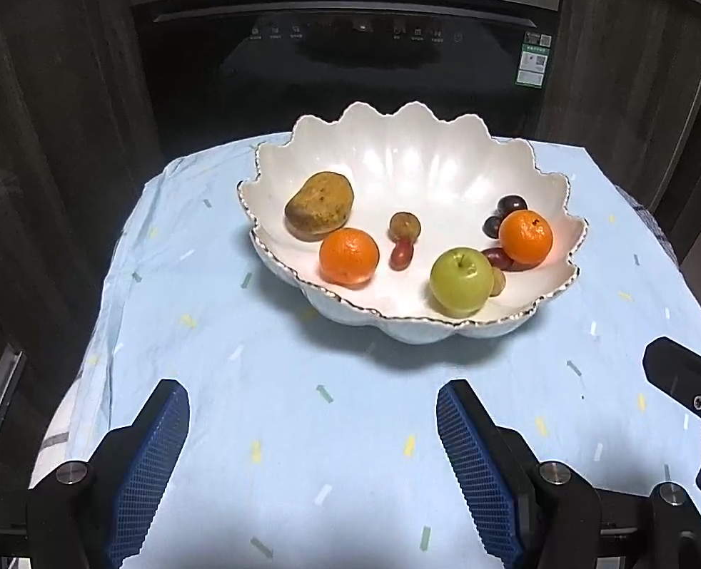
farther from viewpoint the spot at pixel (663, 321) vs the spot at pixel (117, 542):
the spot at pixel (663, 321)
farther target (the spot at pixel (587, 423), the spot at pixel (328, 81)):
the spot at pixel (328, 81)
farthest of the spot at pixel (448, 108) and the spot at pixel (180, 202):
the spot at pixel (448, 108)
